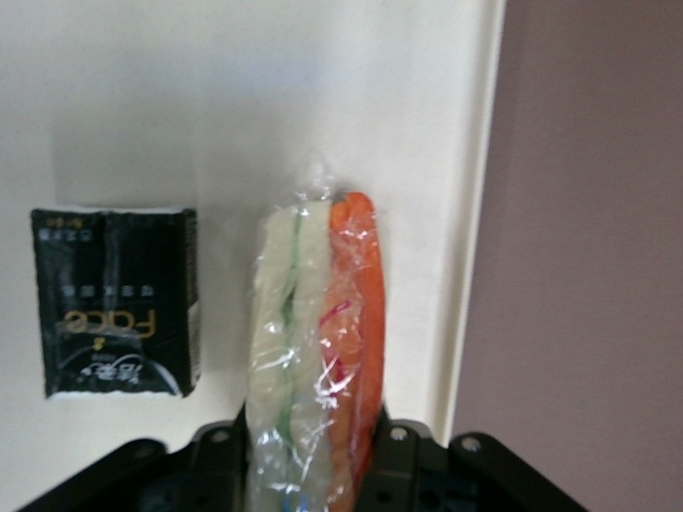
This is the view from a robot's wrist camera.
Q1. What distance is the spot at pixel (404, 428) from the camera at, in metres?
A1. 0.109 metres

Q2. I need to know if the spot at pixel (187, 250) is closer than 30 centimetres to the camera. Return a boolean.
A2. True

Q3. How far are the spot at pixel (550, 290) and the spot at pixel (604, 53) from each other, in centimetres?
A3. 11.5 centimetres

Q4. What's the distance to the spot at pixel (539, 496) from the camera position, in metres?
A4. 0.083 metres

